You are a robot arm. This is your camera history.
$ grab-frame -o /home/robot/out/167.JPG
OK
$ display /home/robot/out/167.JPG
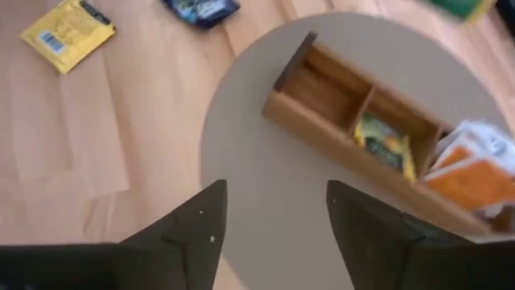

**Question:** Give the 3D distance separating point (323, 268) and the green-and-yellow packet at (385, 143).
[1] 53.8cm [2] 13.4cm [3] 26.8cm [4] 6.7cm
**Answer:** 2

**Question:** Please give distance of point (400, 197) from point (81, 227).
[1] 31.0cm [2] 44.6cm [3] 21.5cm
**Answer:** 1

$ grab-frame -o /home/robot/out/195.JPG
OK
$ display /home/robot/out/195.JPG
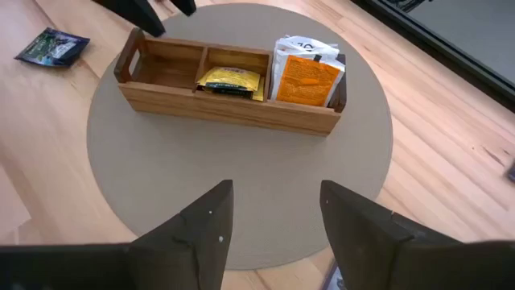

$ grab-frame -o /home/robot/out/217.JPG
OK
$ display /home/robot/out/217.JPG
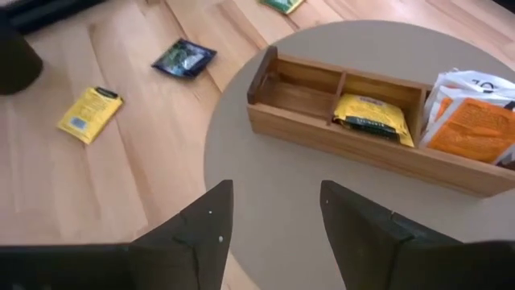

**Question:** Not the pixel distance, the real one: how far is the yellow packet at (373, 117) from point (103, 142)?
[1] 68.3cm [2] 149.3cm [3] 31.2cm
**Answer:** 3

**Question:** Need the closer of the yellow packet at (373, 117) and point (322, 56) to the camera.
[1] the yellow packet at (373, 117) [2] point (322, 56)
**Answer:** 1

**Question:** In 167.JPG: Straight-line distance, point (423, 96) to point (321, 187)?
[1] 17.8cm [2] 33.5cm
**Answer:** 1

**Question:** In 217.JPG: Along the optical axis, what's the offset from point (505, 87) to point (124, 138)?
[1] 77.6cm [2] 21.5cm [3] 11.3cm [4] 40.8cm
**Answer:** 3

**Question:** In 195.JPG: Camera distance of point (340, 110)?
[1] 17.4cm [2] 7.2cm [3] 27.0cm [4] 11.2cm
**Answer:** 3

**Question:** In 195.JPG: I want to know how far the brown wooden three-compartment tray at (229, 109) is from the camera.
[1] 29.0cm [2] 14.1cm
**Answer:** 1

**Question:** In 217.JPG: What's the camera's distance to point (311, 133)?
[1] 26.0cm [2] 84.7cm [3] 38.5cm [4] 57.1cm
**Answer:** 1

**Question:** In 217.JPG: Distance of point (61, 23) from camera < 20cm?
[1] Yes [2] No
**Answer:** 2

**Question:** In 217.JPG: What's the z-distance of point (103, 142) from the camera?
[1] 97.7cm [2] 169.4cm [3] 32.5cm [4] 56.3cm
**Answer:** 3

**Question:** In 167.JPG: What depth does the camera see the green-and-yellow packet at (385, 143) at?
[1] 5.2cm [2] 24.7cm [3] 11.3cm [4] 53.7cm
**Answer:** 2

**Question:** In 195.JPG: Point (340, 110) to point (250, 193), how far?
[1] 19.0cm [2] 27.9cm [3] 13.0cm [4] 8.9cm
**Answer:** 3

